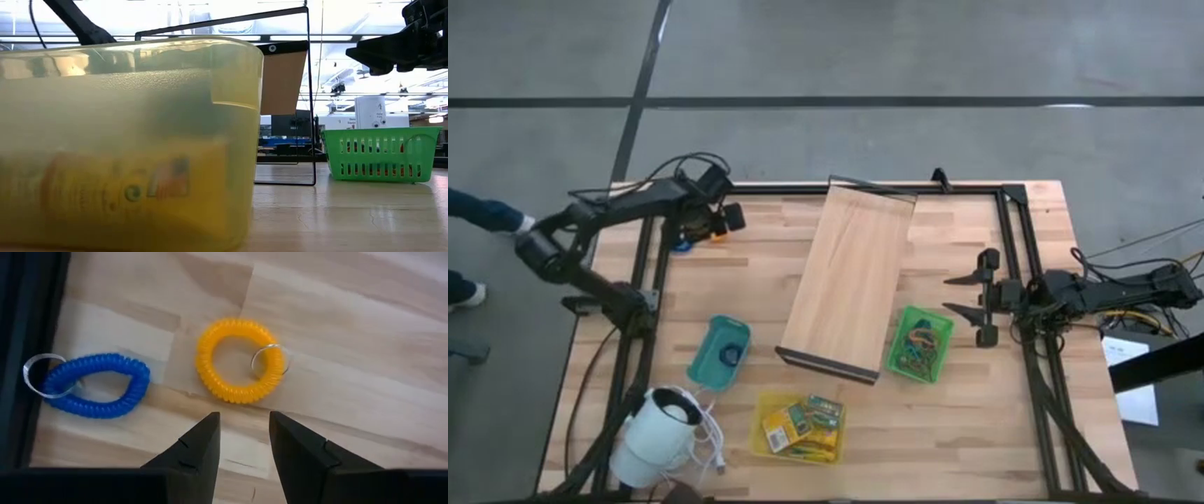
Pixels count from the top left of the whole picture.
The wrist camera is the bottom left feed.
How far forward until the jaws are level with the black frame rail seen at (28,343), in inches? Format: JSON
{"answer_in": 0.7}
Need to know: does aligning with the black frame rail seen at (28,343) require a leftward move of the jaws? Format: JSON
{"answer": true}
